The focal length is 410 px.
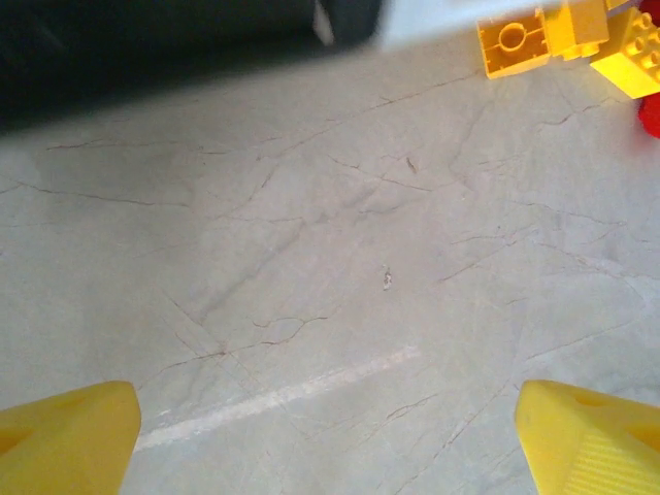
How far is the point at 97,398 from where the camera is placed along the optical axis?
79mm

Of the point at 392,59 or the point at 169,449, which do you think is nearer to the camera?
the point at 169,449

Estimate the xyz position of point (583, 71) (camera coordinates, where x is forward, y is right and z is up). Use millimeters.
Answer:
(257, 167, 114)

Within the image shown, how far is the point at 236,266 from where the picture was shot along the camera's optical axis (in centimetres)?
18.2

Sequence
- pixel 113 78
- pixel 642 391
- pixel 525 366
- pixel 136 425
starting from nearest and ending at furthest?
pixel 136 425, pixel 113 78, pixel 525 366, pixel 642 391

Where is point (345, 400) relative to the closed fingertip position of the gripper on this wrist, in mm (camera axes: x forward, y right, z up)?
(111, 10, -41)

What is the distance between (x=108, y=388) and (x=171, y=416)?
0.103 meters

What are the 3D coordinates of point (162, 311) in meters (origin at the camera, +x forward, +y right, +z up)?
(0.171, -0.069, -0.027)

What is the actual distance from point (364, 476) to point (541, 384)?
0.510 feet

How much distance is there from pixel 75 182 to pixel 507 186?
0.221 metres

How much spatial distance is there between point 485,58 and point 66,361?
25.3 centimetres

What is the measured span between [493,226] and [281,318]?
135 millimetres

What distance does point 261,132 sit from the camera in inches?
7.25

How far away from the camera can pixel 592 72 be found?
260mm

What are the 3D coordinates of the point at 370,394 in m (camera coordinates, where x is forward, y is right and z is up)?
(0.209, 0.024, -0.075)

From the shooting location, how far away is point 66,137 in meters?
0.157

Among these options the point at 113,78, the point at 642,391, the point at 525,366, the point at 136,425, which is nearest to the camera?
the point at 136,425

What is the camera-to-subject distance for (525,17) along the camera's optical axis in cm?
21.7

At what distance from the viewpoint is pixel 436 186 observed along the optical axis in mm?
220

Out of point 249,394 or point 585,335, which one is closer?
point 249,394

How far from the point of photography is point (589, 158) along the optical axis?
262 mm

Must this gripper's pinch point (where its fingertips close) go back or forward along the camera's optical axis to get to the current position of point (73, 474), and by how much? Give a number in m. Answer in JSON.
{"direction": "back", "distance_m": 0.022}

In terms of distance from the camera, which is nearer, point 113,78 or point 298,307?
point 113,78

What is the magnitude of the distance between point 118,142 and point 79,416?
123mm

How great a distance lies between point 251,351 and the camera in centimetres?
18.6

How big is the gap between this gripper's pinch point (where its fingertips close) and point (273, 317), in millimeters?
99

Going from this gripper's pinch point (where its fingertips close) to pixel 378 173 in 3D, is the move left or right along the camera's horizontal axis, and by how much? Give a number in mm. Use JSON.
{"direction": "right", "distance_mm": 27}
